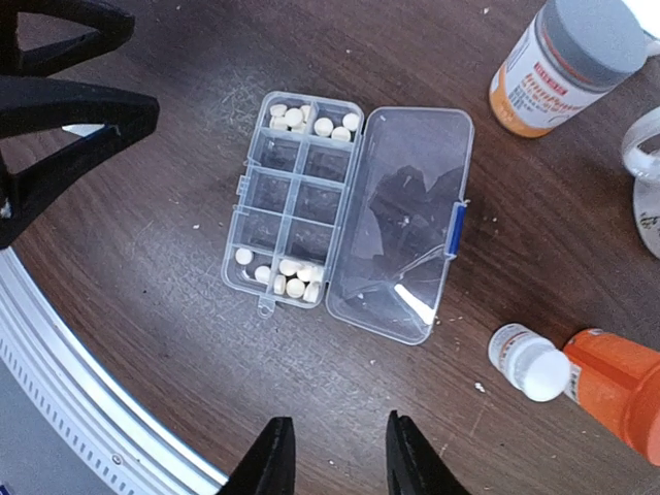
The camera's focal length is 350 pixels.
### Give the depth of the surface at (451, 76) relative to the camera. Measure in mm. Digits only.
211

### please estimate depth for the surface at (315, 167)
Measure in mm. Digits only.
221

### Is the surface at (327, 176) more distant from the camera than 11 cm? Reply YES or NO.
YES

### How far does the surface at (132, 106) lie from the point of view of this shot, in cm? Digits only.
9.9

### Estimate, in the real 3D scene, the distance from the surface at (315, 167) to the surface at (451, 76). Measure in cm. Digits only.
11.3

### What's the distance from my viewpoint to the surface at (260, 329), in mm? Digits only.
226

